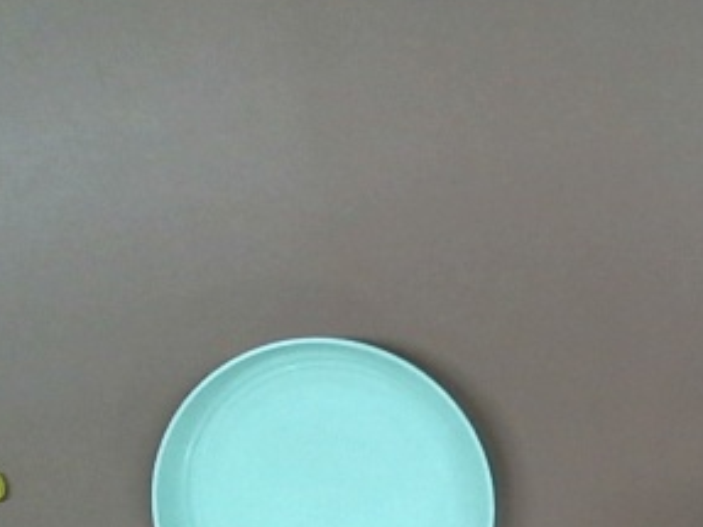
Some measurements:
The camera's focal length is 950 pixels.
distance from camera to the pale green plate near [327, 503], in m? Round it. 0.56 meters.
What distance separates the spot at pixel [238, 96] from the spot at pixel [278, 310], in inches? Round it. 5 inches.
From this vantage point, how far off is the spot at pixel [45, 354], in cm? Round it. 59 centimeters.
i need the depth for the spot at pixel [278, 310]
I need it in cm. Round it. 57 centimeters.
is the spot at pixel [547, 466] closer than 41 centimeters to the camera Nope.
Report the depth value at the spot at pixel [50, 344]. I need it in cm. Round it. 59 centimeters.
